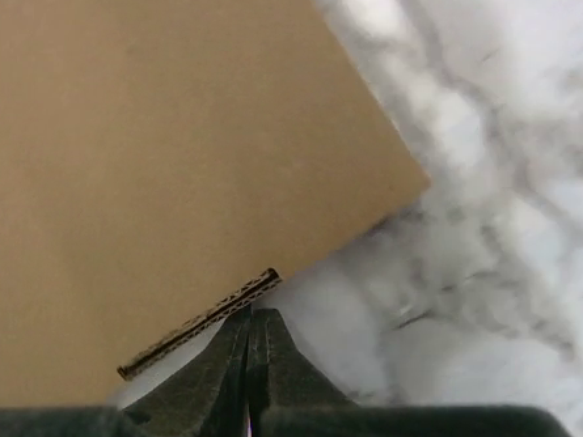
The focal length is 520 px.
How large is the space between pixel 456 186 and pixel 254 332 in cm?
7.2

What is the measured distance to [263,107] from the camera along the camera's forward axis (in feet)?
0.45

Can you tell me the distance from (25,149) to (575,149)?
150 mm

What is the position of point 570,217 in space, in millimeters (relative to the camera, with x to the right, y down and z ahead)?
(77, 0, 145)

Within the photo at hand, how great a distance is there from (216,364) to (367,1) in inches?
4.13

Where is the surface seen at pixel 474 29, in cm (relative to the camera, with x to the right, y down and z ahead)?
(4.9, -5.0, 14.2)

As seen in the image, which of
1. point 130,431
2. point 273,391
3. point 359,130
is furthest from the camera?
point 359,130

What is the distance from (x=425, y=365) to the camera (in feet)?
0.51

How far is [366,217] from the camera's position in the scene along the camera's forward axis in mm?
138

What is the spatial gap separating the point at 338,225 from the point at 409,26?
0.06 meters

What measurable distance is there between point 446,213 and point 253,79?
65mm

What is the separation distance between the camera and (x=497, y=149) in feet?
0.47

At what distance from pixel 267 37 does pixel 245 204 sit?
0.04 m

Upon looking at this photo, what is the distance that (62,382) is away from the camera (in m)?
0.14

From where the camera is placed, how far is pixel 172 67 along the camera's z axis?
0.14 meters

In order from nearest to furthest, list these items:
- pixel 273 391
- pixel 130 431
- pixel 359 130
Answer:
pixel 130 431, pixel 273 391, pixel 359 130

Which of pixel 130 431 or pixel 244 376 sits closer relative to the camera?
pixel 130 431

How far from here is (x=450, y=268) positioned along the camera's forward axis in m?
0.15

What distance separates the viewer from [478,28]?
14.2 centimetres

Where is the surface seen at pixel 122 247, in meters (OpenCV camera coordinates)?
(-0.046, 0.008, 0.139)

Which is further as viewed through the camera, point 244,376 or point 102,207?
point 102,207

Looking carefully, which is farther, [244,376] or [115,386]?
[115,386]

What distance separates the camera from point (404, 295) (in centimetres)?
15.2
